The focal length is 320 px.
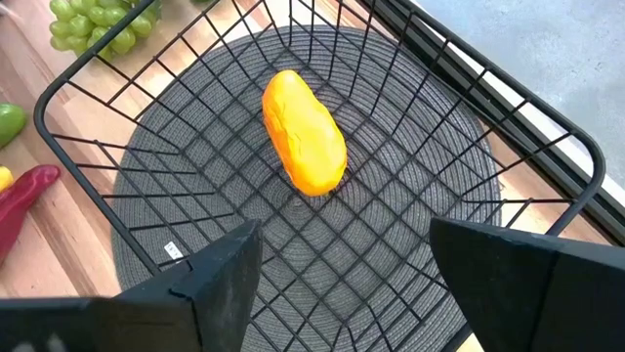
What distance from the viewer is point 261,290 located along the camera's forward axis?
29.1 cm

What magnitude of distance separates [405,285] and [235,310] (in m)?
0.23

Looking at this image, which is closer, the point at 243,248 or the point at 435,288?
the point at 243,248

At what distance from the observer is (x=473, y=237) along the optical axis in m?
0.08

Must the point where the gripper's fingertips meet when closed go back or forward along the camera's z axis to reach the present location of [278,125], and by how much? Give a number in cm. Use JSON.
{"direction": "forward", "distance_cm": 15.5}

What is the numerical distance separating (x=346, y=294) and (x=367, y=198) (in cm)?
9.0

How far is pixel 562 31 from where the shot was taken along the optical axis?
316 mm

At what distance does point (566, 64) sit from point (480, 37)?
86mm

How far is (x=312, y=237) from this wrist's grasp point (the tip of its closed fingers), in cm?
19.2

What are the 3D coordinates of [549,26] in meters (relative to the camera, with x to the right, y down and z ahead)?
(0.234, -0.152, 0.317)

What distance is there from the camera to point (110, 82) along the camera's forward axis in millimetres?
341

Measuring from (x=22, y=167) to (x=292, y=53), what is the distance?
0.31m

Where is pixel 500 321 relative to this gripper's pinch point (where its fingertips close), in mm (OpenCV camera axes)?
(31, 14, -37)

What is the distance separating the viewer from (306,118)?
0.26m

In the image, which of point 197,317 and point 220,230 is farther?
point 220,230

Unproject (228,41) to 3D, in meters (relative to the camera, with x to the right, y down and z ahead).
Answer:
(-0.098, -0.146, 0.341)

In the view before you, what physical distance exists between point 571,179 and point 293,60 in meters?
0.28

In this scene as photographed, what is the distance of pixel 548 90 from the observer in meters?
0.30

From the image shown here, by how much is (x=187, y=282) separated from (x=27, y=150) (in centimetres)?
39.5

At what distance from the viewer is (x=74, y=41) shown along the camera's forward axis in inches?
12.46

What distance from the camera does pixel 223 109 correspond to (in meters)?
0.33

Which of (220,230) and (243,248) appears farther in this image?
(220,230)

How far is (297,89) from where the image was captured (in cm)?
26.8

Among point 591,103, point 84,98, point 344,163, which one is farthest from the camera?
point 84,98

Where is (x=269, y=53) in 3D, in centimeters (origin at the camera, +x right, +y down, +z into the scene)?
(-5.3, -13.1, 33.3)

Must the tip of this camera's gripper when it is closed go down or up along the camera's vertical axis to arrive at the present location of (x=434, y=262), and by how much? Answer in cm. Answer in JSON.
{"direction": "down", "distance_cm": 5.8}

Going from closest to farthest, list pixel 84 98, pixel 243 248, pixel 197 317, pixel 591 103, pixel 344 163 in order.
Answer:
pixel 197 317
pixel 243 248
pixel 344 163
pixel 591 103
pixel 84 98
